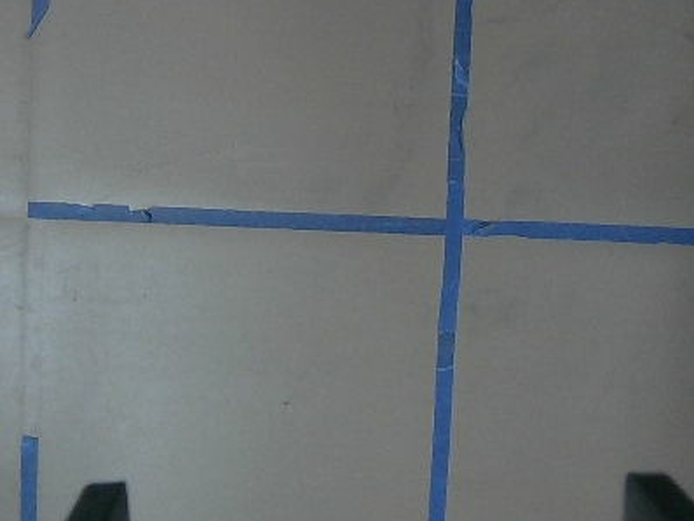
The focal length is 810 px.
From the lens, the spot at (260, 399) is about 488 mm away.
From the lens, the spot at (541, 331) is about 488 mm away.
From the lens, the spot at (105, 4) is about 450 mm away.
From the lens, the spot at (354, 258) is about 477 mm away.
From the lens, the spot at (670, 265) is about 484 mm away.
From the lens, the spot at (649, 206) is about 479 mm away.
